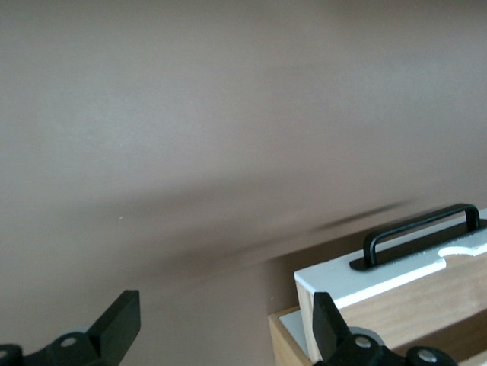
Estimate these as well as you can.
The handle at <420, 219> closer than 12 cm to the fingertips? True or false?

False

